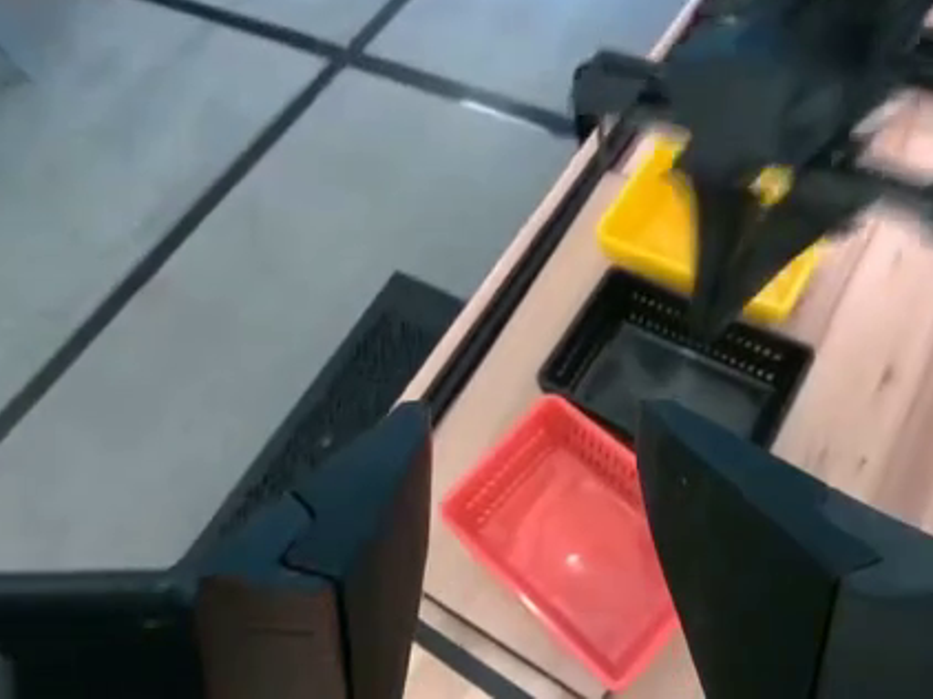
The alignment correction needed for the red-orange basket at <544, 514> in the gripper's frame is 44 millimeters right and 257 millimeters down.
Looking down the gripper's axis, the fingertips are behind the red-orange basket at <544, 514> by 334 millimeters.
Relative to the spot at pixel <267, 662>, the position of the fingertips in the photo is higher.
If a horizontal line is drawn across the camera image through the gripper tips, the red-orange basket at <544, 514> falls below it.
